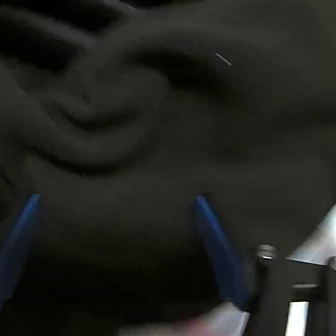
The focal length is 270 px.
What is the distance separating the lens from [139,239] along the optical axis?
0.104 meters

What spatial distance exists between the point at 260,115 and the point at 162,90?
0.157 ft

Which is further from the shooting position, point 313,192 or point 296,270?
point 313,192

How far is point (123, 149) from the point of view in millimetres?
110

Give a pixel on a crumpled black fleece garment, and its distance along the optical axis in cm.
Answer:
(124,55), 11.3 cm

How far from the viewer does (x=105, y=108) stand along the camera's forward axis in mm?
108

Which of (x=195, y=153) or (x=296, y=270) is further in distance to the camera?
(x=195, y=153)

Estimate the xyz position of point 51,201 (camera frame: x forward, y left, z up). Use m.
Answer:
(0.097, 0.044, -0.014)

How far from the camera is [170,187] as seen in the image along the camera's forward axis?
113mm

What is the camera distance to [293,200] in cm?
12.7

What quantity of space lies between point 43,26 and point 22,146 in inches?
2.68

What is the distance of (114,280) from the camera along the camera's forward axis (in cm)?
10.6

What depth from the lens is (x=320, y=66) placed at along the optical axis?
13.1cm

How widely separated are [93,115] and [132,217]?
0.145 feet

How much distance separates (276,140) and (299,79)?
0.110 ft

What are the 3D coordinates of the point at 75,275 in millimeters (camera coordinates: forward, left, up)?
(100, 35, -45)

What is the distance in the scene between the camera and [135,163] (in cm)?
11.4
